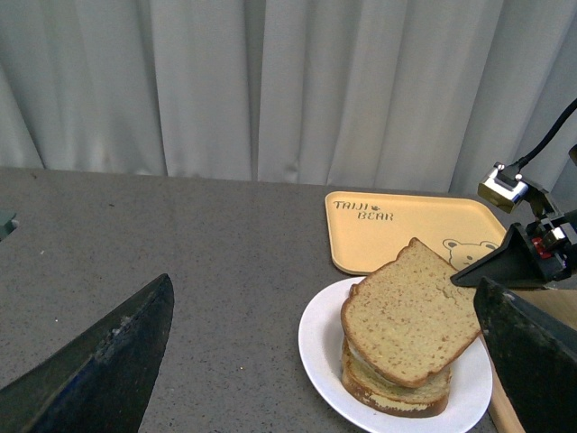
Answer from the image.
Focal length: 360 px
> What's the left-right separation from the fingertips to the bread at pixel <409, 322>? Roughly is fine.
right: 11 cm
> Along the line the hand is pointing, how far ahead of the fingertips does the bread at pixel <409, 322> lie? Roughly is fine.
18 cm
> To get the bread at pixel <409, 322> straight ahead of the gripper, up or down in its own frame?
down
